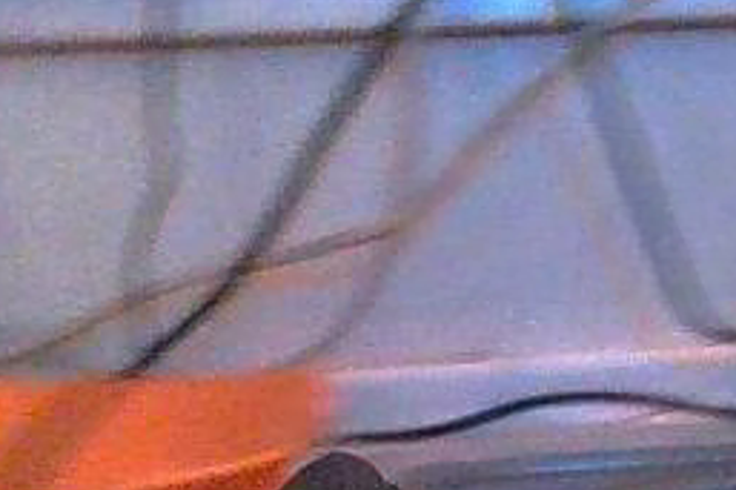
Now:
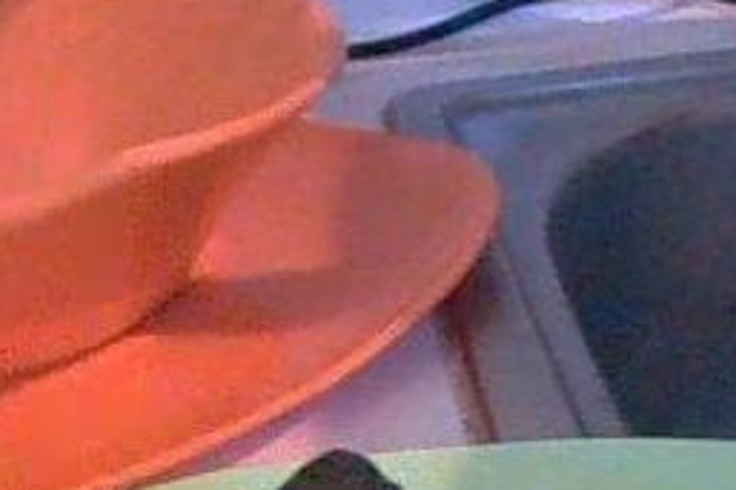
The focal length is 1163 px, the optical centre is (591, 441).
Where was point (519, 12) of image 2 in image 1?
[528, 414]
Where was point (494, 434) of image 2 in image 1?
out of view
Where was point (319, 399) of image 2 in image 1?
out of view
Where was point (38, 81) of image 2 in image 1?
[138, 440]
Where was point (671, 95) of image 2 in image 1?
[629, 478]
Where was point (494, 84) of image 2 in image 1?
[491, 464]
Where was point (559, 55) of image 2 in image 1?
[553, 446]
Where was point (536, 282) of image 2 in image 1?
out of view
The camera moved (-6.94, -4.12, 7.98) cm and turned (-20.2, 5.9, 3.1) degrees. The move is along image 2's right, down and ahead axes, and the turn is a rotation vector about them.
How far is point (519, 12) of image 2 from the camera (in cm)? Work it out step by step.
In image 1: (528, 414)
Lens distortion: small
Without the rotation = (528, 414) rotated by (20.2, -5.9, -3.1) degrees = (383, -14)
Disparity in x = 383 - 519 = -136 px
Pixels from centre = 383 - 591 = -208 px
Depth = (focal length × move right - pixels from centre × move ahead) / disparity = (1163 × (-6.94) - (-208) × 7.98) / (-136) = (-8071.22 - (-1659.84)) / (-136) = -6411.38 / (-136) = 47.1 cm
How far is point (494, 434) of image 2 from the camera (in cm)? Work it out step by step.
In image 1: out of view, so can't triangulate
Depth ≈ 25.2 cm
